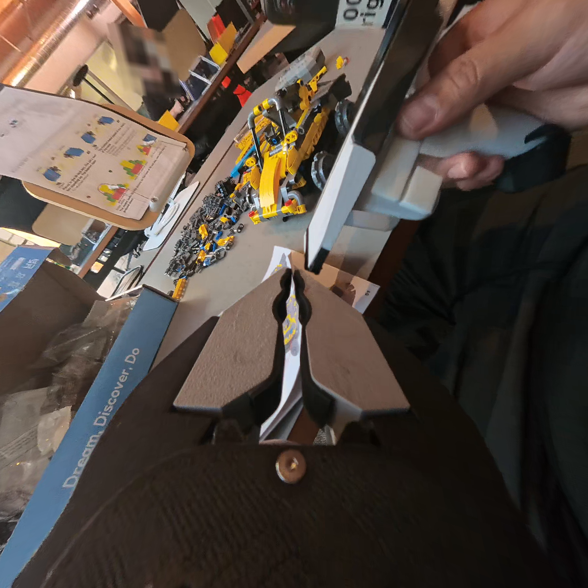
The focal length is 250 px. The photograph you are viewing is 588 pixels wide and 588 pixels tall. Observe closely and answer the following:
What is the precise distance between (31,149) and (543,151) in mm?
805

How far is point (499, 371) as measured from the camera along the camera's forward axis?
188 mm

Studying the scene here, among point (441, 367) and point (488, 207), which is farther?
point (488, 207)

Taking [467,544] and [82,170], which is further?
[82,170]

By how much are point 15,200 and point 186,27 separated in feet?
4.845

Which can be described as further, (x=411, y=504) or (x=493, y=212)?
(x=493, y=212)

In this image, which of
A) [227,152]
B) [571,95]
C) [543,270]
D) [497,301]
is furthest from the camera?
[227,152]

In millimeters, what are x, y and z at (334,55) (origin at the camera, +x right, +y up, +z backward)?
(78, 460, -477)

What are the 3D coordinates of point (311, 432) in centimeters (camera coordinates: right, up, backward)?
(1.2, -10.0, -17.7)

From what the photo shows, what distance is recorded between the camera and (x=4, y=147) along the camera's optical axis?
0.501 m

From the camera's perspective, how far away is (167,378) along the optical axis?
72mm

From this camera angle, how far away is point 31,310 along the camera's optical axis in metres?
0.288

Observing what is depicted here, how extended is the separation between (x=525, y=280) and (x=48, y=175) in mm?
773

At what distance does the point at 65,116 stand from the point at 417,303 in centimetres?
85.7

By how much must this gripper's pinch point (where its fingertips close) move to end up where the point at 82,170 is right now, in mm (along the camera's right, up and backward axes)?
(-447, 246, -369)

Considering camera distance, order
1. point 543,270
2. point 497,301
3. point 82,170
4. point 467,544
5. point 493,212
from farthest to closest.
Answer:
point 82,170, point 493,212, point 497,301, point 543,270, point 467,544

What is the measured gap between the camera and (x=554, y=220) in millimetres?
214

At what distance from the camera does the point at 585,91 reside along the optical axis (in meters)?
0.116

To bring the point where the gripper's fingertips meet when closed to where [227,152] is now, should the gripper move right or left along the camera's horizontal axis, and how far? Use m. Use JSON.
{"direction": "left", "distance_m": 0.176}

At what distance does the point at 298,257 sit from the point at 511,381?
0.193m

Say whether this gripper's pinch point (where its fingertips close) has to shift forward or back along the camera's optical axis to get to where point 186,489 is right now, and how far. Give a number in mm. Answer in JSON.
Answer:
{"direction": "back", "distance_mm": 106}

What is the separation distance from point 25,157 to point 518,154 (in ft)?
2.554

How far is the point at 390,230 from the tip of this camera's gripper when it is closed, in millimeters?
93

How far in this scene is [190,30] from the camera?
161.7 centimetres

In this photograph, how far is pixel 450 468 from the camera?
5.3 centimetres

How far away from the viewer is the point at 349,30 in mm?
493

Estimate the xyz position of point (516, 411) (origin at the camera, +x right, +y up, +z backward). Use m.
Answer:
(0.147, -0.078, -0.163)
